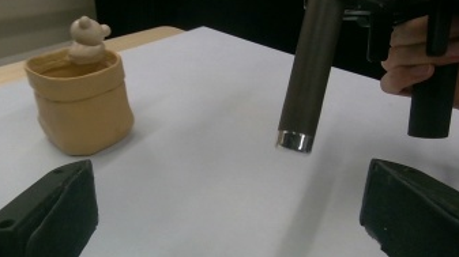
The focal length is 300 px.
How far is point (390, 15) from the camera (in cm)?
18.4
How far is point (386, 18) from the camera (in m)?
0.186
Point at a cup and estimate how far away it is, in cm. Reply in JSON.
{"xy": [82, 104], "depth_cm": 23.3}
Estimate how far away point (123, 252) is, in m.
0.195
